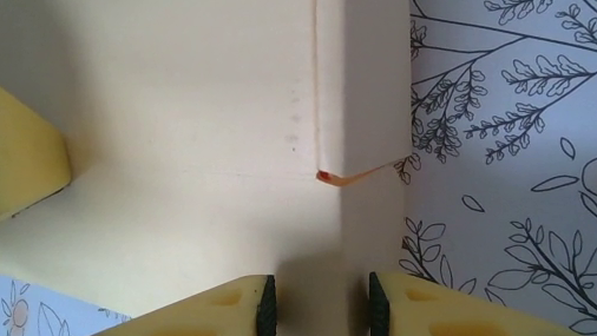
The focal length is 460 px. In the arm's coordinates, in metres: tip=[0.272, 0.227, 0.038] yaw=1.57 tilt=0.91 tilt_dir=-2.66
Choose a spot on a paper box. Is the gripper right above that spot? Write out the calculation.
Paper box: pixel (191, 1)
Where the gripper would land: (323, 295)
Gap right in the picture: about -0.015 m
Gap up in the picture: about 0.060 m
Picture right, in the arm's axes = (cos(yaw), sin(yaw)) = (cos(1.57), sin(1.57)) = (0.001, 1.000)
Picture up, in the arm's axes = (-sin(yaw), cos(yaw)) = (-1.000, 0.001)
Move = gap right * picture right + gap up * picture up = -0.015 * (0.001, 1.000) + 0.060 * (-1.000, 0.001) = (-0.060, -0.015) m
New position = tip + move = (0.272, 0.227) + (-0.060, -0.015) = (0.212, 0.212) m
Length of the move = sqrt((-0.060)^2 + (-0.015)^2) = 0.062 m
Lined up (within 0.02 m)? 0.062 >= 0.02, so no
